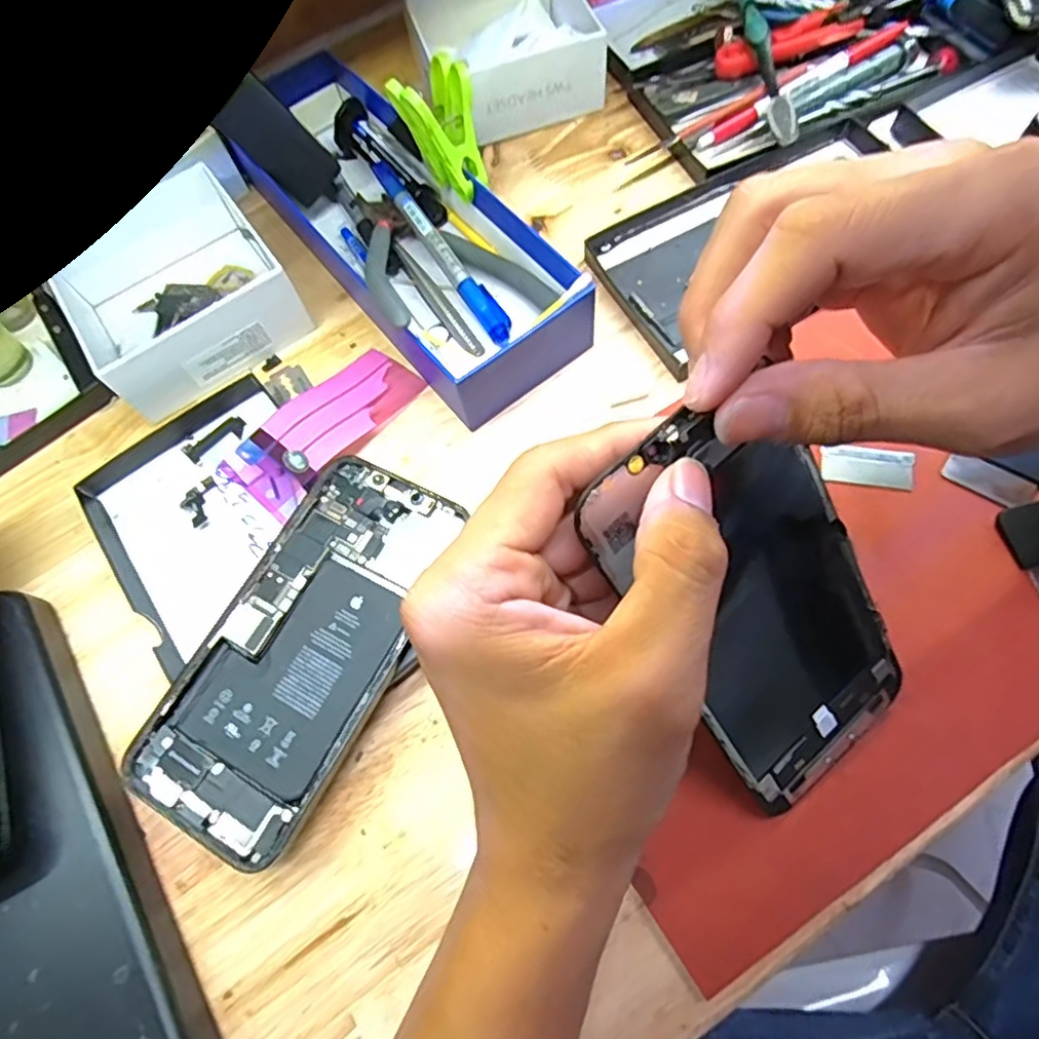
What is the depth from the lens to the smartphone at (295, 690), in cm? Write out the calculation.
Opposite edges: (414, 482), (182, 831)
Actual size across the line of sight ≈ 17.4 cm
Size in pixels = sqrt((414 - 182)^2 + (831 - 482)^2) = 419 px
Focal length ≈ 640 px
Distance = focal length * actual size / size in pixels = 640 * 17.4 / 419 = 26.6 cm
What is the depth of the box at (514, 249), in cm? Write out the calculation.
Opposite edges: (276, 73), (550, 377)
Actual size across the line of sight ≈ 22.7 cm
Size in pixels = sqrt((550 - 276)^2 + (377 - 73)^2) = 409 px
Distance = focal length * actual size / size in pixels = 640 * 22.7 / 409 = 35.5 cm
